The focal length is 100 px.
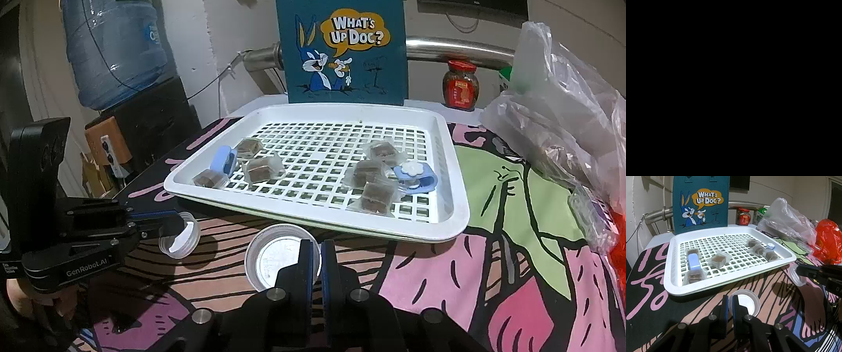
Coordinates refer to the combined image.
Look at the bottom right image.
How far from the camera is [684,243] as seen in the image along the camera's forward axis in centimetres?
29.6

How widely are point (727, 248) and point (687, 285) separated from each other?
0.176 m

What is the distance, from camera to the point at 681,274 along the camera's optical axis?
0.595 feet

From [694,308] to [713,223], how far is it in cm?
40.5

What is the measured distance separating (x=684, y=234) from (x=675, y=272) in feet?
0.588

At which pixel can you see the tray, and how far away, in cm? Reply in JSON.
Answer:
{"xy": [673, 279], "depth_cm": 15.1}

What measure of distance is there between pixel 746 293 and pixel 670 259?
16.6cm

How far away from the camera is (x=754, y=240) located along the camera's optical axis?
29.2 cm

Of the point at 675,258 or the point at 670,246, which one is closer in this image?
the point at 675,258

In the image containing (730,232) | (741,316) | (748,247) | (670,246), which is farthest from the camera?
(730,232)

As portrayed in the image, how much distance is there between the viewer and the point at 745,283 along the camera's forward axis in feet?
0.642

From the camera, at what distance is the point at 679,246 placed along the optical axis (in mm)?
275

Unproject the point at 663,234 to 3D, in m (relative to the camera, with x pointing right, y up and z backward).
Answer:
(-0.357, 0.158, -0.403)

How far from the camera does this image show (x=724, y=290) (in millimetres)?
177

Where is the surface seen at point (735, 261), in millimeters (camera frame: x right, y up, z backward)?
(3, 5, -231)

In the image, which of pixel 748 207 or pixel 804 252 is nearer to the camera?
pixel 804 252

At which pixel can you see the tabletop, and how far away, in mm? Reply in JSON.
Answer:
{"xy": [650, 308], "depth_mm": 118}

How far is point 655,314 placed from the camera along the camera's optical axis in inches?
4.46

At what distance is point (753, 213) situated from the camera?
63.1 cm
